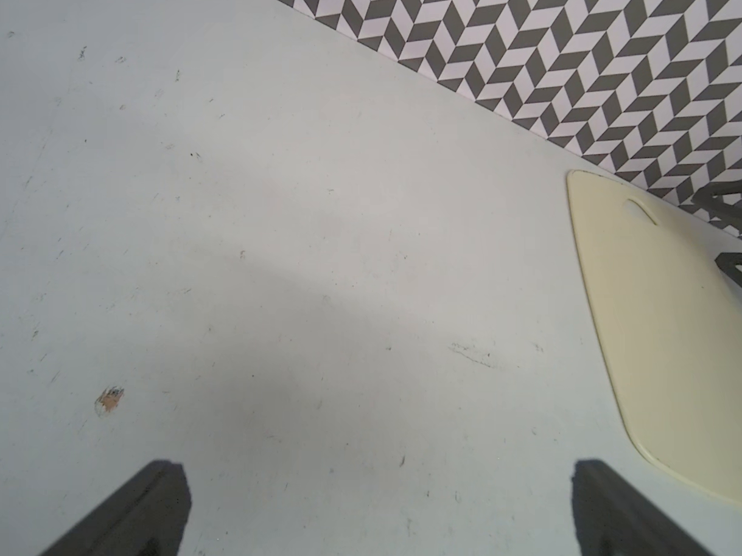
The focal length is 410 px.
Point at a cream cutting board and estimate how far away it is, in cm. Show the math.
Position in the image: (672, 339)
Edge pixels: (615, 183), (740, 505)
Span in the image = √((740 − 615)² + (505 − 183)²) = 345 px
Actual span ≈ 32.3 cm
Depth = focal length × actual span / span in the image = 410 × 32.3 / 345 = 38.4 cm
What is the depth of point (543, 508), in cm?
23.1
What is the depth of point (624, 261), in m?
0.416
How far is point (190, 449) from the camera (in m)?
0.187
